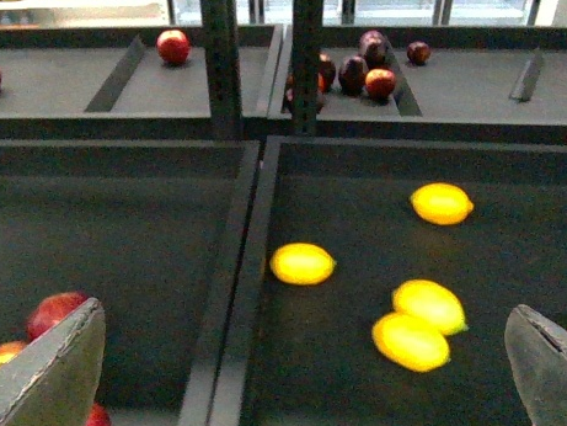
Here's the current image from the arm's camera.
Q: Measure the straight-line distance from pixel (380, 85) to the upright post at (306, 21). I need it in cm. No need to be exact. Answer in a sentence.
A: The real-world distance between pixel (380, 85) and the upright post at (306, 21) is approximately 41 cm.
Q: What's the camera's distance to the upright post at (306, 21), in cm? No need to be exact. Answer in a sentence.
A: The distance from the camera to the upright post at (306, 21) is 80 cm.
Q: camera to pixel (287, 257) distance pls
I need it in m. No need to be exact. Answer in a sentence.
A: From the lens, pixel (287, 257) is about 0.68 m away.
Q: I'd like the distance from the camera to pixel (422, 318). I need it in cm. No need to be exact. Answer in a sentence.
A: The camera is separated from pixel (422, 318) by 59 cm.
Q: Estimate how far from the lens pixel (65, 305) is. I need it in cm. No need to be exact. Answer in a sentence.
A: From the lens, pixel (65, 305) is about 58 cm away.
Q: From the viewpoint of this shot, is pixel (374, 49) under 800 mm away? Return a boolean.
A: False
